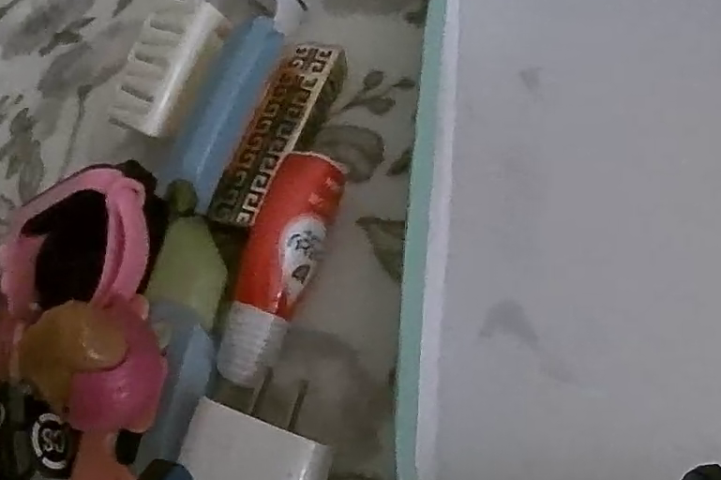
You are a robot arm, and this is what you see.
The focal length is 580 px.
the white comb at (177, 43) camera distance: 169 millimetres
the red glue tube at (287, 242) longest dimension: 76 millimetres
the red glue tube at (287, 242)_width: 22 millimetres
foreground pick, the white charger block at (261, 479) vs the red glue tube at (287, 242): the white charger block
